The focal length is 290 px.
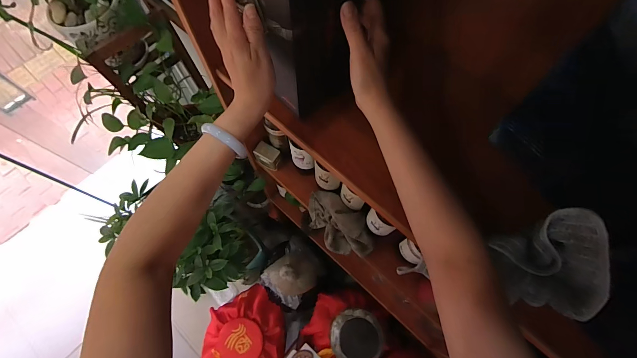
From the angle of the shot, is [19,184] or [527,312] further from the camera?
[19,184]

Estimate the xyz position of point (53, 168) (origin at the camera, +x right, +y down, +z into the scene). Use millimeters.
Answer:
(-1666, -69, 1840)

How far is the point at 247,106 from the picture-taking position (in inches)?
13.20

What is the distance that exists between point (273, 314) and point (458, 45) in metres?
1.246

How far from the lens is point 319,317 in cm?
132.7

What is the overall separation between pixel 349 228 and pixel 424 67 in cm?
39.1

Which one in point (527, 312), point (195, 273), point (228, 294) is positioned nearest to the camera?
point (527, 312)

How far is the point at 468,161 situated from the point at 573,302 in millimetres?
232

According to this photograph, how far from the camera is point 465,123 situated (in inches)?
19.11

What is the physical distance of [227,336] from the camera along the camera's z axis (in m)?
1.232

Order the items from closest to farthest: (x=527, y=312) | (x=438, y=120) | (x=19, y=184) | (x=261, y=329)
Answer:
1. (x=527, y=312)
2. (x=438, y=120)
3. (x=261, y=329)
4. (x=19, y=184)

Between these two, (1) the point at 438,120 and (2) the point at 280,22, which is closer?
(2) the point at 280,22

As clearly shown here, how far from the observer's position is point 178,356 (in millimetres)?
1480

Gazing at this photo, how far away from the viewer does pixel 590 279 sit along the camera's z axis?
12.78 inches

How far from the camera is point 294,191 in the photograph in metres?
0.804

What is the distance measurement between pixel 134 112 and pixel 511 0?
0.846 m

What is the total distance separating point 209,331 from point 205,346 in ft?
0.225

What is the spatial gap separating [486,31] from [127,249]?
542 mm

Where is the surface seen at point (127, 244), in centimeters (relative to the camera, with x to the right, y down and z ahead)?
(-19.0, 6.5, 29.0)

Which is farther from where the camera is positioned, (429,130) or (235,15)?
(429,130)

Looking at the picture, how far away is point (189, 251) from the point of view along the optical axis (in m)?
0.856

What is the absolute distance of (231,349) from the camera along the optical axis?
47.97 inches

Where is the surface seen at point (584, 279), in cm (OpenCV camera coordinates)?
(30.1, 11.3, 33.1)
